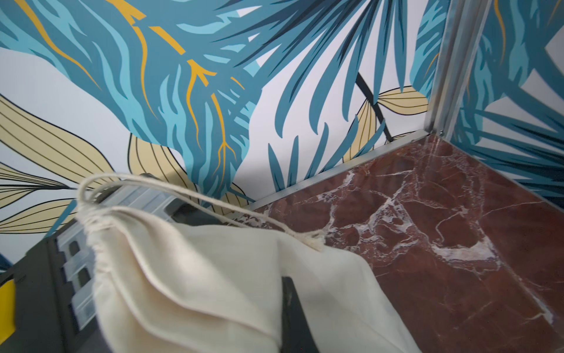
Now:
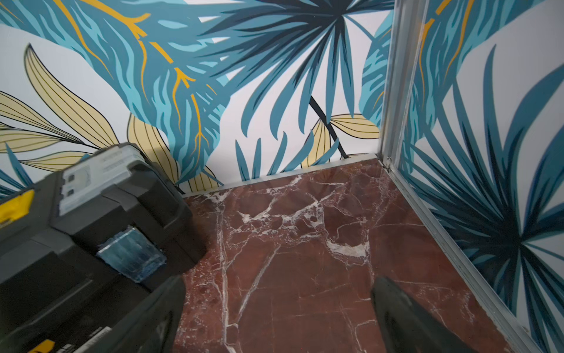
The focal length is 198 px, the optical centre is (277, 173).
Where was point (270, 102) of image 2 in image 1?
[310, 89]
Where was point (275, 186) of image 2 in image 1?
[324, 191]
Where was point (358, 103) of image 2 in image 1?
[409, 72]
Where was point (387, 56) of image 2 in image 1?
[447, 8]
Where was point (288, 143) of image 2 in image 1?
[329, 136]
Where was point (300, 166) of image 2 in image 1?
[341, 160]
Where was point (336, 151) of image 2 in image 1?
[381, 135]
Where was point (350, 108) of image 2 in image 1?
[400, 80]
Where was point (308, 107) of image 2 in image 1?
[354, 87]
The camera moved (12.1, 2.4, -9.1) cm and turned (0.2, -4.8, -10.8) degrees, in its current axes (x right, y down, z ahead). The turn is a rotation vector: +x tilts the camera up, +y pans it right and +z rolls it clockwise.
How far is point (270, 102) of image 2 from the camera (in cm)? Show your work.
Same point in image 1: (310, 89)
Lens distortion: small
Without the rotation = (310, 89) rotated by (-0.2, 4.8, 10.8) degrees = (343, 97)
Disparity in x = 343 - 270 = 73 px
Pixels from centre = 343 - 277 = 66 px
Depth = (focal length × move right - pixels from centre × move ahead) / disparity = (198 × 12.1 - 66 × (-9.1)) / 73 = (2395.8 - (-600.6)) / 73 = 2996.4 / 73 = 41.0 cm
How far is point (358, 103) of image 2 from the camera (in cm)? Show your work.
Same point in image 1: (409, 72)
Lens distortion: small, but non-square pixels can throw off triangulation
Depth ≈ 42.5 cm
